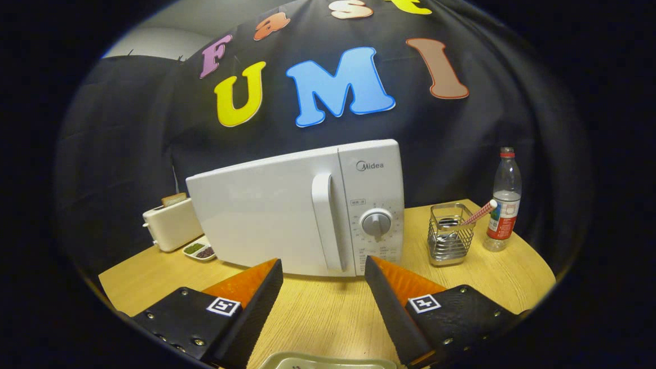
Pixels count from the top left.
Question: Depth check: which is nearer the camera, the spot at pixel (x=233, y=83) or the spot at pixel (x=363, y=80)?
Answer: spot at pixel (x=363, y=80)

Question: For this image, determine the depth of the spot at pixel (x=350, y=106). [inches] Number only.
Answer: 20

Question: The spot at pixel (x=301, y=54) — depth (inches)? Number only.
Answer: 20

